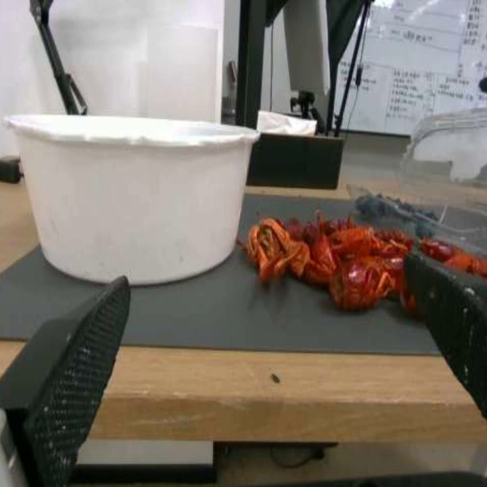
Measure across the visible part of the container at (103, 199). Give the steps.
Real size ≈ 17.8 cm
Edges: (29, 195), (241, 207)
Size in pixels = sqrt((241 - 29)^2 + (207 - 195)^2) = 212 px
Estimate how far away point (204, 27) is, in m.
0.706
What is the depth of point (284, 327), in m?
0.236
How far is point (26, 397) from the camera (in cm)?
6.9
